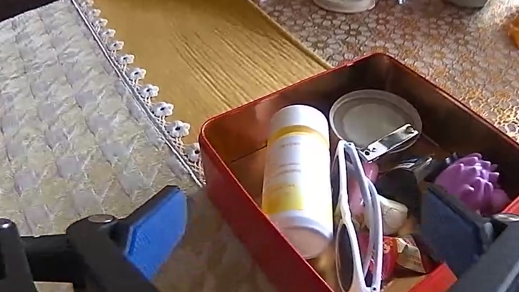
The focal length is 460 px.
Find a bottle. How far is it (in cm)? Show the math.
Location: (297, 199)
Edge pixels: (263, 183), (330, 180)
Size in the image = √((330 − 263)² + (183 − 180)²) = 67 px
True size ≈ 4.2 cm
Distance from the camera = focal length × true size ÷ size in the image = 460 × 4.2 ÷ 67 = 28.8 cm
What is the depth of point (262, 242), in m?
0.269
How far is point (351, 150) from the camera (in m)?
0.326
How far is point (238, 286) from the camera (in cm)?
27.9
